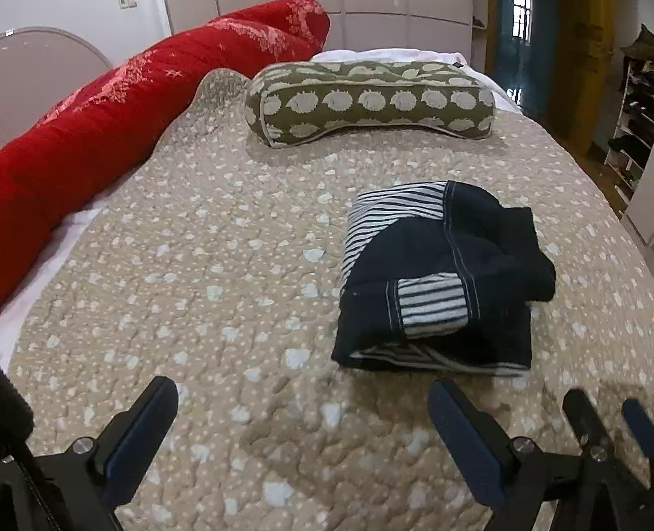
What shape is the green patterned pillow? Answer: A long cylinder
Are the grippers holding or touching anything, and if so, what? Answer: The grippers are open and do not appear to be holding anything.
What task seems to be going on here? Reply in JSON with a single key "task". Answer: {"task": "folding or handling clothing on a bed"}
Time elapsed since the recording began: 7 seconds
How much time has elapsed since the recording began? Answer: 7 seconds
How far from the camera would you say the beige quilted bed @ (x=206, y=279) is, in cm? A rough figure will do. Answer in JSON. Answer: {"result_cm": 27}
